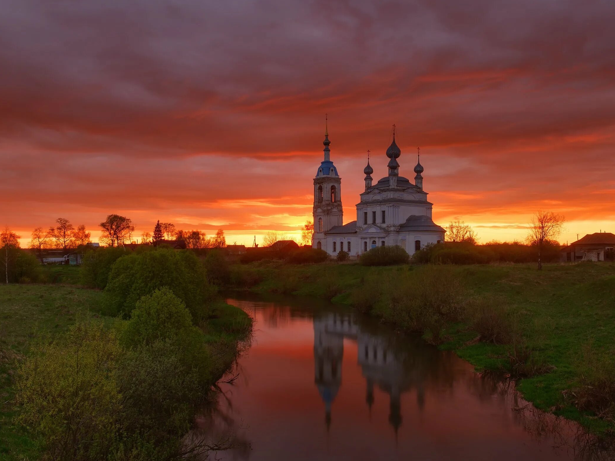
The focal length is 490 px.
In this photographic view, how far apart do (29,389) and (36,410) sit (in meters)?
0.58

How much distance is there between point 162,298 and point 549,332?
73.5 ft

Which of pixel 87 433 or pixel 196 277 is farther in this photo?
pixel 196 277

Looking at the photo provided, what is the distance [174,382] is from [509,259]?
56893 millimetres

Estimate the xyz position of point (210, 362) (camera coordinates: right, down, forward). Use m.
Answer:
(-4.20, 5.73, 21.40)

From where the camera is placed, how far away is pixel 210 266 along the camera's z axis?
67.1 m

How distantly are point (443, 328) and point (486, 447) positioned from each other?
17710 millimetres

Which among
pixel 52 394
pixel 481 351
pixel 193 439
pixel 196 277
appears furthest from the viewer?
pixel 196 277

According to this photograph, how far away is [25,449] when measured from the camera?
1443 cm

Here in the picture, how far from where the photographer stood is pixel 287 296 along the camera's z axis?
6405 centimetres

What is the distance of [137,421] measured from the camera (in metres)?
14.4

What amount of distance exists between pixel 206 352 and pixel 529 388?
14.8 meters

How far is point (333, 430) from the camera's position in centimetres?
2023

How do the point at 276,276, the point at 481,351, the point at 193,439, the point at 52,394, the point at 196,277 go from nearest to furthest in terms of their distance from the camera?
the point at 52,394 → the point at 193,439 → the point at 481,351 → the point at 196,277 → the point at 276,276

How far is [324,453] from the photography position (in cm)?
1807

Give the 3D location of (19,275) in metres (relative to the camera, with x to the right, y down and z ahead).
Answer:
(-36.00, 5.64, 61.18)

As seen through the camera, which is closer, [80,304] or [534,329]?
[534,329]

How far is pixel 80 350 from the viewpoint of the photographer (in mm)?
13420

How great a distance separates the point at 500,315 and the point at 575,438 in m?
13.5

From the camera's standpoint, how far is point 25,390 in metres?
11.9

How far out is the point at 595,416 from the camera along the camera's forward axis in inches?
738

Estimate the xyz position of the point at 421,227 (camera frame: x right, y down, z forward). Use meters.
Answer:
(17.54, -0.40, 76.25)

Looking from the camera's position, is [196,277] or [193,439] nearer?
[193,439]
